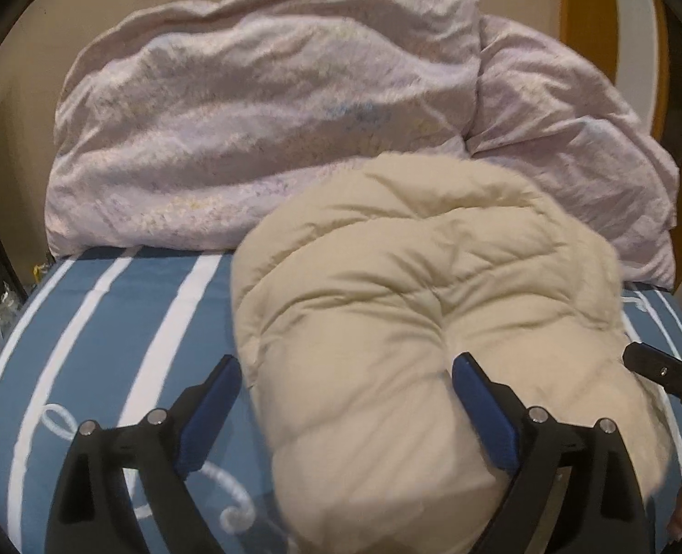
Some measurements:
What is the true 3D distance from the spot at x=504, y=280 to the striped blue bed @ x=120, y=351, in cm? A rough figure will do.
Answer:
approx. 29 cm
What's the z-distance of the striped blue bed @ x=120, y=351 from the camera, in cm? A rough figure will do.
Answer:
approx. 18 cm
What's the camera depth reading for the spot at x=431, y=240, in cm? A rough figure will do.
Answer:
approx. 13 cm
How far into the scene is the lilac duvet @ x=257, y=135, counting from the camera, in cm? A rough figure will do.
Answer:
approx. 24 cm
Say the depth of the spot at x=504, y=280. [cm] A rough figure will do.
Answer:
approx. 13 cm
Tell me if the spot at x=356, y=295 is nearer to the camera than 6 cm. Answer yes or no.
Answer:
no
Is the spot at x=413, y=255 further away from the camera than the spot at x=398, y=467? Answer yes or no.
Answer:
yes
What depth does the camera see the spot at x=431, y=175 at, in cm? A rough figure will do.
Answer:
approx. 16 cm
